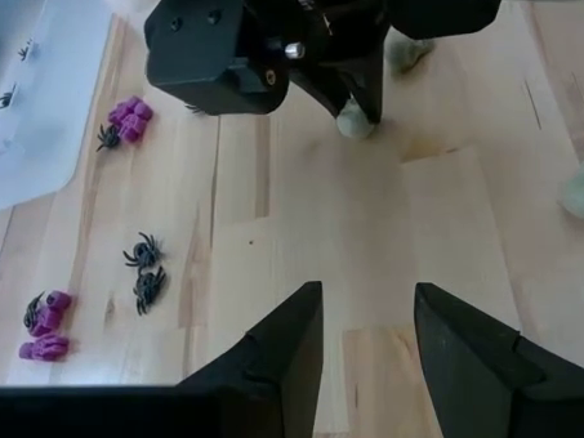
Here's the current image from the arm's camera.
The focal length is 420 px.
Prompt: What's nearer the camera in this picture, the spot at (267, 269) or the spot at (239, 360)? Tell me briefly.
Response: It's the spot at (239, 360).

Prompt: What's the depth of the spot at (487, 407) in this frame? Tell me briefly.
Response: The spot at (487, 407) sits about 6.4 centimeters away.

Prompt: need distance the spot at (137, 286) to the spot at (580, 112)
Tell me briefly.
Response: About 29.0 centimeters.

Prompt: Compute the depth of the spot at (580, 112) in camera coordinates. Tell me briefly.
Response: 20.4 centimeters from the camera.

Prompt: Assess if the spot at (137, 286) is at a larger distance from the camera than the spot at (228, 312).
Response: Yes.

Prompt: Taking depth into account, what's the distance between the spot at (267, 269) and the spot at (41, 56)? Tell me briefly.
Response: Roughly 29.3 centimeters.

